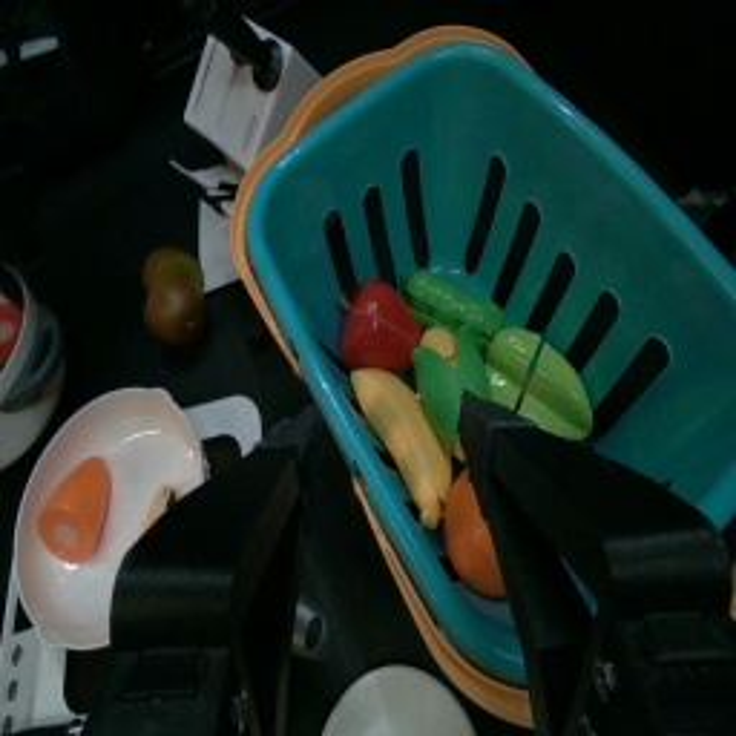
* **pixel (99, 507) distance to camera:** 0.286 m
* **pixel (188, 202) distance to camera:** 0.451 m
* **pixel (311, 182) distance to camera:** 0.271 m
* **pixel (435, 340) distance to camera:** 0.300 m
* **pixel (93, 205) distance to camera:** 0.470 m
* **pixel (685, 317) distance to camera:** 0.215 m
